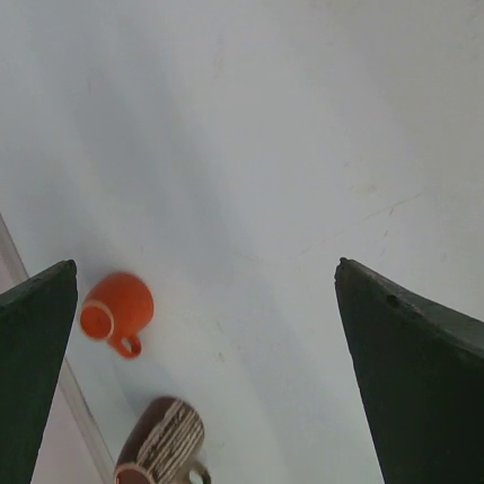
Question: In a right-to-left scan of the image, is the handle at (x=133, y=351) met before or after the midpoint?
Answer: after

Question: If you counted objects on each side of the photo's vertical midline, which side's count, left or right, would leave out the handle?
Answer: right

